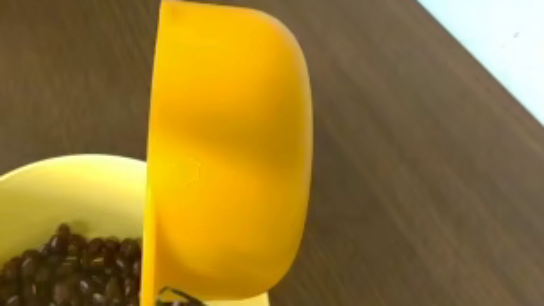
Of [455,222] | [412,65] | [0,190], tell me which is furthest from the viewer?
[412,65]

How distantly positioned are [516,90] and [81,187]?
13.07 inches

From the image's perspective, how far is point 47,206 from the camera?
0.731 ft

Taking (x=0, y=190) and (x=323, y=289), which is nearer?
(x=0, y=190)

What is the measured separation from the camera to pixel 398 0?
0.488 m

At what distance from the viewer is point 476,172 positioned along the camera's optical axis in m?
0.389

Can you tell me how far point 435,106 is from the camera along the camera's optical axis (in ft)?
1.374

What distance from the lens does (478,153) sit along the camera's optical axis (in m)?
0.400

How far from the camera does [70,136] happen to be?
0.325 m

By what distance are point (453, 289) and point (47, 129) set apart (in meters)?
0.239

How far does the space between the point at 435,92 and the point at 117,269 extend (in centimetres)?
27.6

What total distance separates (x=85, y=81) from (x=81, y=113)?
0.028 meters

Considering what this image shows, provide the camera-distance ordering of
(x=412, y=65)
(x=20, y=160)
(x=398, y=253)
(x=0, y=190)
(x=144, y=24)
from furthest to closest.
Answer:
(x=412, y=65)
(x=144, y=24)
(x=398, y=253)
(x=20, y=160)
(x=0, y=190)

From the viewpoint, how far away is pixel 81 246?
0.237 meters

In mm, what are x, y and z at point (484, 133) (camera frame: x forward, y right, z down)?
(413, 135, -13)

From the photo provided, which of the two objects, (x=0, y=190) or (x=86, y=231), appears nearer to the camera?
(x=0, y=190)

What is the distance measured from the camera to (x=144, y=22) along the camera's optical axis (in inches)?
15.81

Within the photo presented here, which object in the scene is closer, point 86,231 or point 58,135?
point 86,231

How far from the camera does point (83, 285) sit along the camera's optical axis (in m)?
0.224

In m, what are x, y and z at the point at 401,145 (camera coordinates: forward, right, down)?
(0.388, 0.079, -0.005)

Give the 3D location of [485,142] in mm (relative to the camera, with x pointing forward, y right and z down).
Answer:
(407, 134, -8)

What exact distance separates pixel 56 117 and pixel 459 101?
0.271 meters

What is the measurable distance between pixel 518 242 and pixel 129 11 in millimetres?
285
